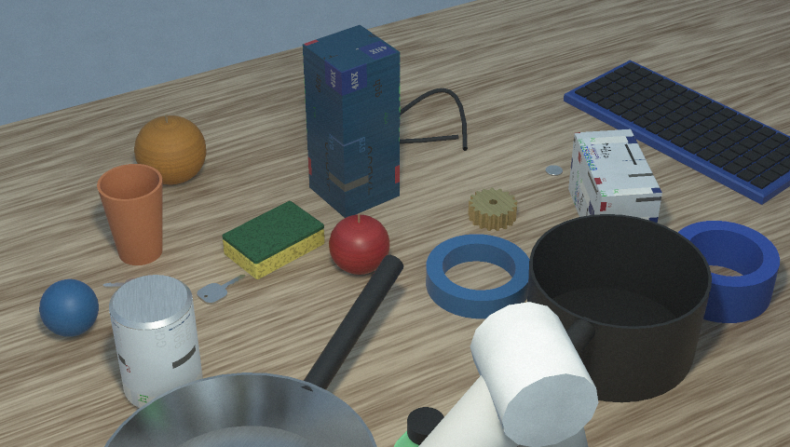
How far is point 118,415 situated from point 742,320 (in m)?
0.619

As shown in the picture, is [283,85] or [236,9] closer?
[283,85]

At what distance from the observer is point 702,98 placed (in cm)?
155.5

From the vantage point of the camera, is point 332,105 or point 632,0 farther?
point 632,0

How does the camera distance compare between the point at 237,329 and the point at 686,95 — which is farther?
the point at 686,95

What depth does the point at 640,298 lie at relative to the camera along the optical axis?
126.7 cm

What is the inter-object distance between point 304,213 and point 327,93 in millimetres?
134

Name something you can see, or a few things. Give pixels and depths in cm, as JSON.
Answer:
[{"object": "box", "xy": [612, 176], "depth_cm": 131.0}, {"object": "keyboard", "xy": [689, 128], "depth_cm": 150.4}]

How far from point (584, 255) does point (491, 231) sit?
0.141 meters

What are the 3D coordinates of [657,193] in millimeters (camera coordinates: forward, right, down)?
(1288, 274, -32)

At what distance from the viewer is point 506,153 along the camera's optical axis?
1486 millimetres

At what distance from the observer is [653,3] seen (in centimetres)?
179.8

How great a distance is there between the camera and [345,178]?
1.346 m

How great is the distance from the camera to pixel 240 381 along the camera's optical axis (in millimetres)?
1119

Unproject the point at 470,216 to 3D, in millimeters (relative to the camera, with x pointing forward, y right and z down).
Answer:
(1374, 85, -8)

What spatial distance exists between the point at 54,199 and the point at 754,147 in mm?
821

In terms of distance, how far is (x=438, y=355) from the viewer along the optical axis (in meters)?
1.205

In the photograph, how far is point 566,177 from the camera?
1.446 m
